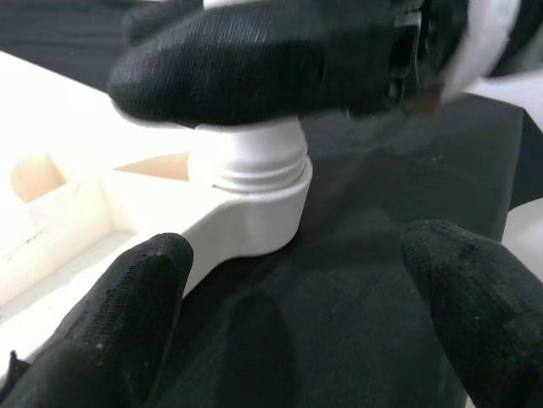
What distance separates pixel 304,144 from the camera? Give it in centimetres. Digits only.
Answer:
14.9
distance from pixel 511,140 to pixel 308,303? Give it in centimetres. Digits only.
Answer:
27.5
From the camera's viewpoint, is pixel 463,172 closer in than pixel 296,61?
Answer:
no
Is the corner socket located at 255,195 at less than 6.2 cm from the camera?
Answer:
no
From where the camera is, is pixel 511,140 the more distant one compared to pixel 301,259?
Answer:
yes
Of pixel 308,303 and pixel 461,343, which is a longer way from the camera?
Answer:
pixel 308,303
